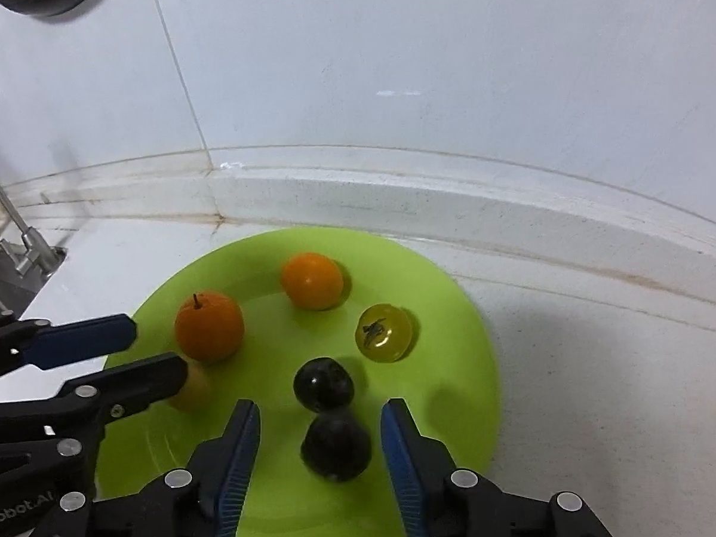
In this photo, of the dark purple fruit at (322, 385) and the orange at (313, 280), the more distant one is the orange.
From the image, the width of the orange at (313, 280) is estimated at 4 centimetres.
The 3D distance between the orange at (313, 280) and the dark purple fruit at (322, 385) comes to 6 centimetres.
